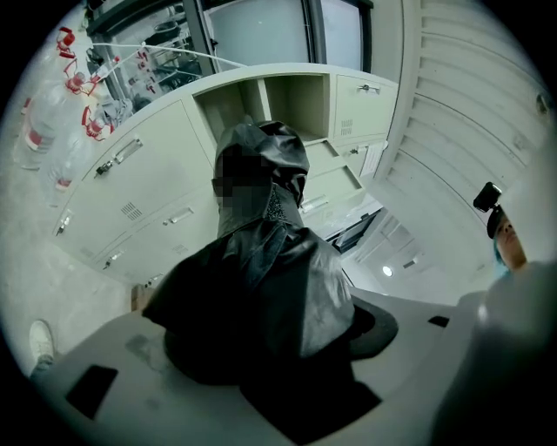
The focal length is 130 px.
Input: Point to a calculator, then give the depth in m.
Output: The camera can't see the calculator from here.
Input: In this picture, how far from the camera is the open locker at (287,100)? Answer in a sentence.
Output: Relative to the camera, the open locker at (287,100) sits at a depth of 0.554 m.
